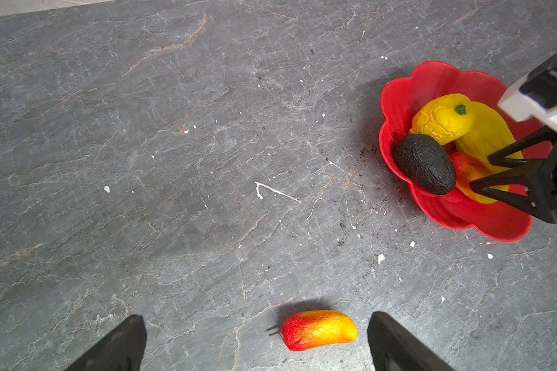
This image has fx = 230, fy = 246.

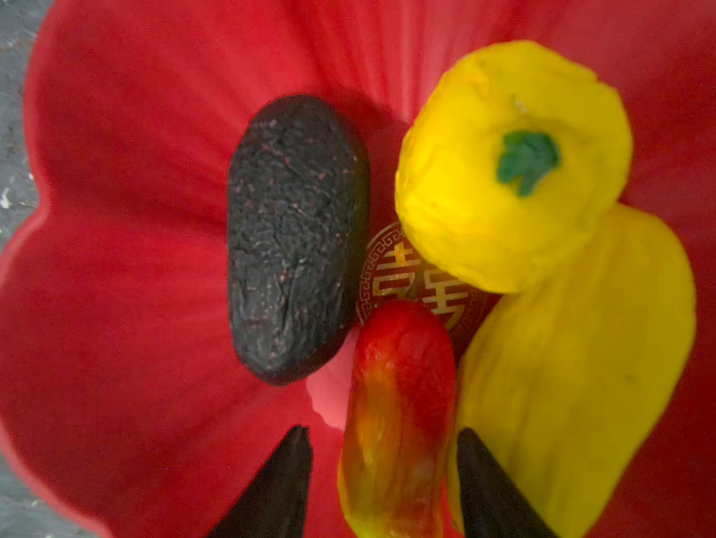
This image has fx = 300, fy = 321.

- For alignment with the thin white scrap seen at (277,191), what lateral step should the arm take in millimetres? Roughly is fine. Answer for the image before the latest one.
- 31 mm to the right
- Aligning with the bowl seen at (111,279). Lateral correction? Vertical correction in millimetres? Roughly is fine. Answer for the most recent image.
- 86 mm to the left and 42 mm up
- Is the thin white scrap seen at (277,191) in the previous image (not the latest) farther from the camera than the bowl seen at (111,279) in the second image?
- Yep
